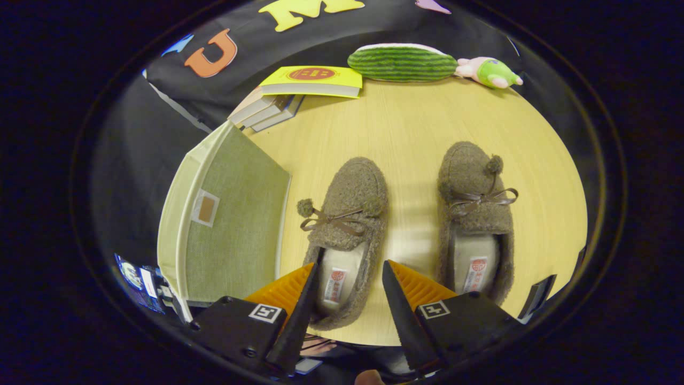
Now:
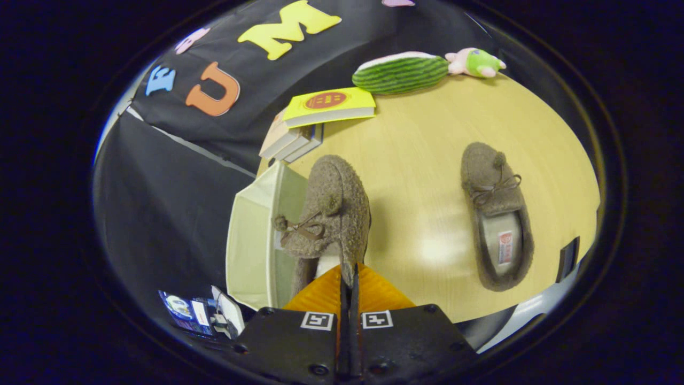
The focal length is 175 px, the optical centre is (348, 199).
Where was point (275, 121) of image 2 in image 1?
[256, 88]
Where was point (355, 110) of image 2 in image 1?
[338, 88]
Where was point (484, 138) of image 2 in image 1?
[476, 142]
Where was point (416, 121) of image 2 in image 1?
[401, 109]
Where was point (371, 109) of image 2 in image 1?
[355, 89]
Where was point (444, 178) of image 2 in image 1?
[416, 175]
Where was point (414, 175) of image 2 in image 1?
[381, 165]
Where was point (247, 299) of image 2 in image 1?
[171, 273]
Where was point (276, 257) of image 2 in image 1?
[193, 233]
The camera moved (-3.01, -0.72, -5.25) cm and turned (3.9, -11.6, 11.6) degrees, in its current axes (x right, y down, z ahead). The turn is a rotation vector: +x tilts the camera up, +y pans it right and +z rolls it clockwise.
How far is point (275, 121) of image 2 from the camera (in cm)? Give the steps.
In image 1: (256, 88)
Lens distortion: too large to triangulate
Depth ≈ 61.5 cm
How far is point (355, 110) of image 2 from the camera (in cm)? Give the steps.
In image 1: (338, 88)
Lens distortion: too large to triangulate
Depth ≈ 42.9 cm
